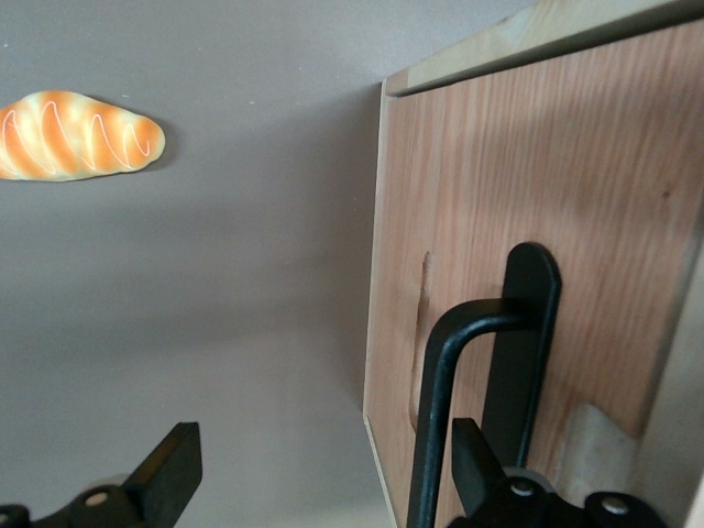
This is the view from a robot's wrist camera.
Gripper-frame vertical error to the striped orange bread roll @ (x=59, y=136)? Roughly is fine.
12 centimeters up.

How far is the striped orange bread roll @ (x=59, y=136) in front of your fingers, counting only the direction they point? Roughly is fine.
16 centimeters.

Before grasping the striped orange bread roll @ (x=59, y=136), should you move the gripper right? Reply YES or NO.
NO.

